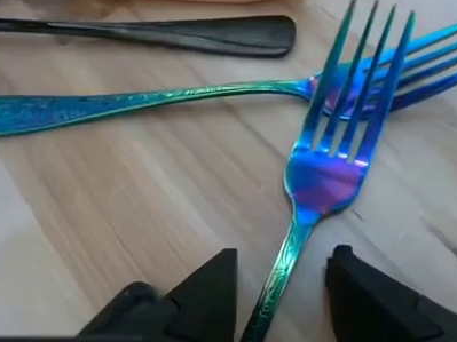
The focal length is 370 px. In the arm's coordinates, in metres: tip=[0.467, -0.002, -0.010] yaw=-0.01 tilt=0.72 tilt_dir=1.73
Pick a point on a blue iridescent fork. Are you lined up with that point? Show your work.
Blue iridescent fork: at (317, 183)
Going straight down, the gripper lands at: (281, 264)
Offset right in the image ~ 0.011 m
Offset up in the image ~ 0.021 m
Image right, in the arm's axes = (cos(yaw), sin(yaw)) = (cos(-0.01), sin(-0.01)) = (1.000, -0.010)
Image up, in the arm's axes = (-sin(yaw), cos(yaw)) = (0.010, 1.000)
Move = offset right * image right + offset up * image up = 0.011 * (1.000, -0.010) + 0.021 * (0.010, 1.000) = (0.011, 0.021) m
Target = tip + move = (0.467, -0.002) + (0.011, 0.021) = (0.478, 0.019) m
Length of the move = sqrt(0.011**2 + 0.021**2) = 0.024 m
Lined up (within 0.02 m)? 0.024 >= 0.02, so no
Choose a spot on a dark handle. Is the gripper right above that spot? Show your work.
Dark handle: at (123, 34)
Going straight down, the gripper lands at: (281, 264)
Offset right in the image ~ -0.052 m
Offset up in the image ~ 0.078 m
Image right, in the arm's axes = (cos(yaw), sin(yaw)) = (cos(-0.01), sin(-0.01)) = (1.000, -0.010)
Image up, in the arm's axes = (-sin(yaw), cos(yaw)) = (0.010, 1.000)
Move = offset right * image right + offset up * image up = -0.052 * (1.000, -0.010) + 0.078 * (0.010, 1.000) = (-0.051, 0.079) m
Target = tip + move = (0.467, -0.002) + (-0.051, 0.079) = (0.416, 0.077) m
Length of the move = sqrt((-0.051)**2 + 0.079**2) = 0.094 m
Lined up (within 0.02 m)? 0.094 >= 0.02, so no
